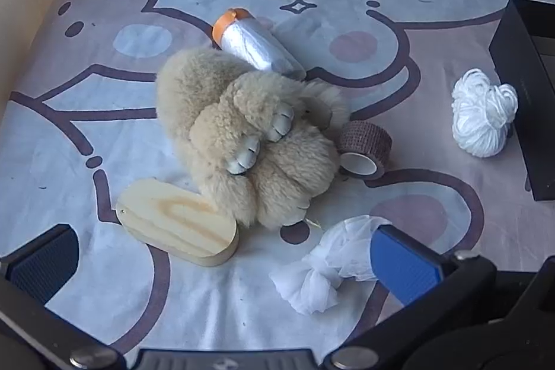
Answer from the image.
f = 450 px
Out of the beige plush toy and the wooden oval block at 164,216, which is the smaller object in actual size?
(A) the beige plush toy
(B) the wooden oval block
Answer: B
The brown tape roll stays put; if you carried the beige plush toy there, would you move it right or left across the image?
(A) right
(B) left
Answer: A
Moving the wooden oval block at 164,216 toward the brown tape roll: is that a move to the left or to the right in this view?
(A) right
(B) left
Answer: A
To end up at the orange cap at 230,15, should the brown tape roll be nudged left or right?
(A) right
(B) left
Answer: B
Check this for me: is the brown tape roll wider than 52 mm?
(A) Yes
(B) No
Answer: B
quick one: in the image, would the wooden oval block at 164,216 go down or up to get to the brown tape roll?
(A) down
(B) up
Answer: B
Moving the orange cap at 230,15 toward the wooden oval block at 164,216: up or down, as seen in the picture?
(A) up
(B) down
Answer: B
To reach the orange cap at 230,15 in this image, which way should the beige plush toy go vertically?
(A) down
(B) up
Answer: B
